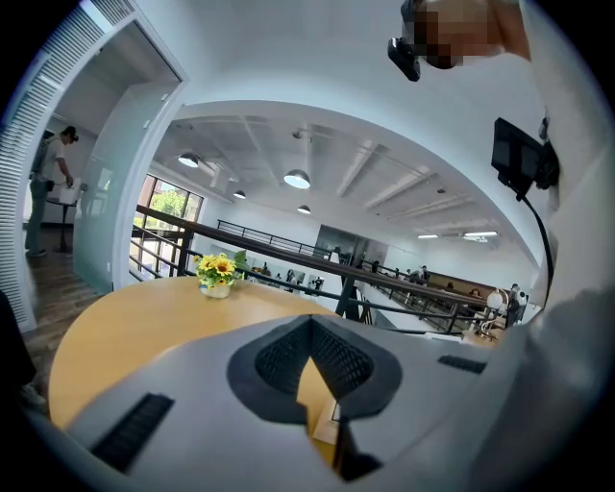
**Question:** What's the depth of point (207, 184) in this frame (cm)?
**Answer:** 418 cm.

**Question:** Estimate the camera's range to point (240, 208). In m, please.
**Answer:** The camera is 5.66 m from point (240, 208).

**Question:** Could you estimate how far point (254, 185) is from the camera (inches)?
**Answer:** Maybe 221 in.

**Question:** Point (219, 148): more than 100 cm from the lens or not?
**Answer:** Yes.

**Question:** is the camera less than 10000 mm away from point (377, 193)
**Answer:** Yes.

